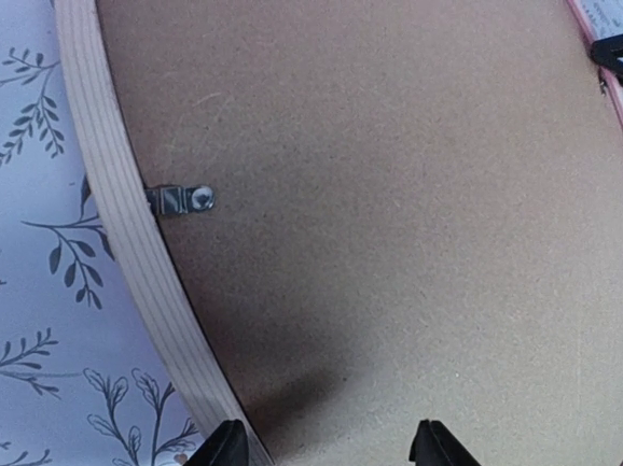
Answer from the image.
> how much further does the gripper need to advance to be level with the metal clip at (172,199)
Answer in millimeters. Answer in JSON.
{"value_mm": 38}
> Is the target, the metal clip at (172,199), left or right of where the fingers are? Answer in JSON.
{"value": "left"}
